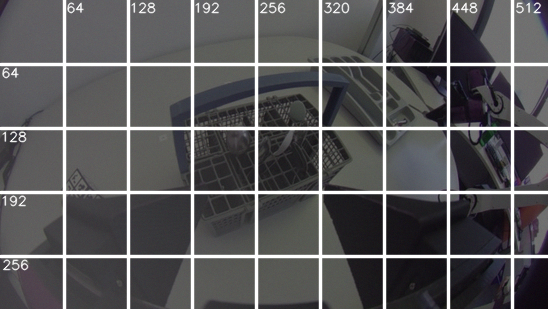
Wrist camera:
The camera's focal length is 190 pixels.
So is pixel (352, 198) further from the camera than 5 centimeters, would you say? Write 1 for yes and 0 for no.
1
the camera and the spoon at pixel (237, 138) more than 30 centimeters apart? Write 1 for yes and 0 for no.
0
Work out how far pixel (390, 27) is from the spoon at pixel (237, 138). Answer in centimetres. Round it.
175 centimeters
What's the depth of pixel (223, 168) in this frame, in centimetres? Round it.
23 centimeters
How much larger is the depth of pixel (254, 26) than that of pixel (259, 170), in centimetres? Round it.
47 centimeters
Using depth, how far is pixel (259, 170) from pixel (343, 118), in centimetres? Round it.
35 centimeters
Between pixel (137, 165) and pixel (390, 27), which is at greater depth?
pixel (390, 27)
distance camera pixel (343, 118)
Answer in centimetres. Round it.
50 centimeters
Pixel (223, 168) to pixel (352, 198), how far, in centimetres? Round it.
17 centimeters
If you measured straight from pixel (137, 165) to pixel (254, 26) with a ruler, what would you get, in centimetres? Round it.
68 centimeters
